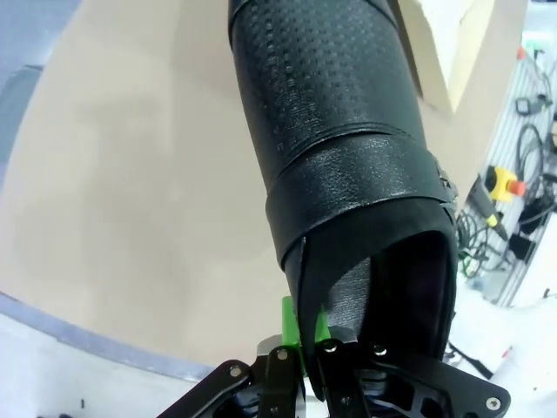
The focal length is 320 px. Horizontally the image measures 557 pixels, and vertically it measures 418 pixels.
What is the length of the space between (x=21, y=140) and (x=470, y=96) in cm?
61.3

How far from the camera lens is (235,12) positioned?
11.4 cm

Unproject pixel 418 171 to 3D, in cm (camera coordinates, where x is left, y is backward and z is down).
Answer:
(-4.5, -9.6, -1.4)

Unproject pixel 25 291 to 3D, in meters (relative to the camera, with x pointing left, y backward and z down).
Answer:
(0.303, -0.280, 0.091)

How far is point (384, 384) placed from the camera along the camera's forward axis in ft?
0.301

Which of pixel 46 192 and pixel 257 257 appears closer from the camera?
pixel 46 192

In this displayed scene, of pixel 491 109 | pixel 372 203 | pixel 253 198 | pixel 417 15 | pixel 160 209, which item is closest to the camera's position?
pixel 372 203

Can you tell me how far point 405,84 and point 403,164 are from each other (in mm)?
38

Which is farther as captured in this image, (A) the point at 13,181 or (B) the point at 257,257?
(B) the point at 257,257

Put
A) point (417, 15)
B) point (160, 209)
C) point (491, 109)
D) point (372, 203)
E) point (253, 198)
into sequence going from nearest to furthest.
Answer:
point (372, 203), point (417, 15), point (160, 209), point (253, 198), point (491, 109)

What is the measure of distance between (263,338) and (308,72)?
38.9cm

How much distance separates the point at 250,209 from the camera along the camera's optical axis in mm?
353

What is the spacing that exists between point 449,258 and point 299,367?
0.214 ft

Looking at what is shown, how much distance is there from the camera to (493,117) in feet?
1.512

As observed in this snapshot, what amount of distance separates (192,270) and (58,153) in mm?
198

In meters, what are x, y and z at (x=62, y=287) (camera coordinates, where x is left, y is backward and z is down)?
(0.253, -0.298, 0.085)

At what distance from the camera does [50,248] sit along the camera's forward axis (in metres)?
0.282

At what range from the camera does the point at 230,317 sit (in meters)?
0.389

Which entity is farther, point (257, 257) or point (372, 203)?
point (257, 257)

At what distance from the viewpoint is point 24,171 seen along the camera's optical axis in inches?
9.78

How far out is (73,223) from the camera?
0.285 m

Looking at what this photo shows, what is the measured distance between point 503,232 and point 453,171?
1.433 ft

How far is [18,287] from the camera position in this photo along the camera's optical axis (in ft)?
0.904
